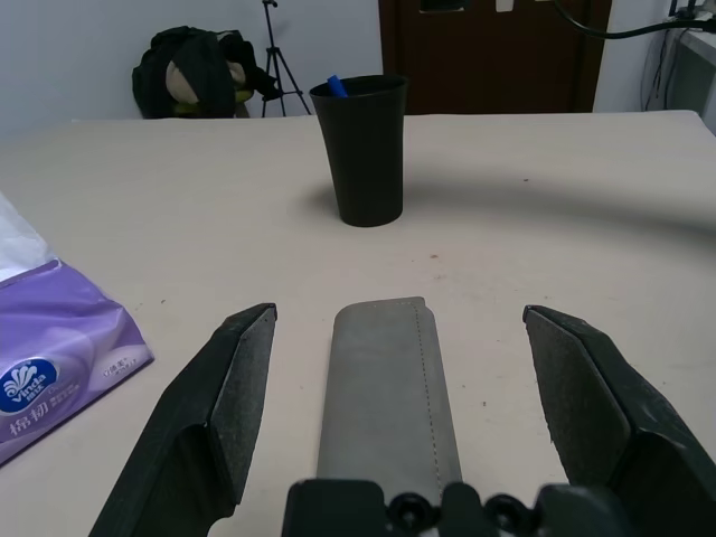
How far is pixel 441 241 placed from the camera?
0.369 meters

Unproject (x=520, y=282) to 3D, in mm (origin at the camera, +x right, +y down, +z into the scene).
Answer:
(112, 10, 307)

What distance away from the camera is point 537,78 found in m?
2.367

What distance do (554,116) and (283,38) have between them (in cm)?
254.2

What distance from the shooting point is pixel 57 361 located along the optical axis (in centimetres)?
22.9

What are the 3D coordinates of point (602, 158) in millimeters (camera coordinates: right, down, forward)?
(265, -120, 480)

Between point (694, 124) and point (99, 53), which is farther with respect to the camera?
point (99, 53)

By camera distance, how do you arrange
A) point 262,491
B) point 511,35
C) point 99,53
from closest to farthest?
point 262,491 < point 99,53 < point 511,35

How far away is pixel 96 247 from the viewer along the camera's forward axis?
44.3 centimetres

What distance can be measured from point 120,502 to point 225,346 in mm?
36

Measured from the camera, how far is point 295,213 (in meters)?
0.455

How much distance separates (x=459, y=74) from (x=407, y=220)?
235.9cm

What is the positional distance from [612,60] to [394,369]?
8.586 ft

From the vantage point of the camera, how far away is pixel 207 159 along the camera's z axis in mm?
666

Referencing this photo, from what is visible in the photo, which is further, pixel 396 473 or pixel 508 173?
pixel 508 173

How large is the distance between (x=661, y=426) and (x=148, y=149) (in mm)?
848

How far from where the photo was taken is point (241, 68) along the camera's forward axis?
230.8 cm

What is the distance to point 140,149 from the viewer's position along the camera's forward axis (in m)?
0.777

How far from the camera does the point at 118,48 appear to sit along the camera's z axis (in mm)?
2057

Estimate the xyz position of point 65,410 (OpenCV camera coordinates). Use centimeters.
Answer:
(-16.2, 7.9, 24.1)

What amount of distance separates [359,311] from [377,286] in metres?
0.072

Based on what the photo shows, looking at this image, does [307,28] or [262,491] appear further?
[307,28]

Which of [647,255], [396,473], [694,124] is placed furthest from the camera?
[694,124]
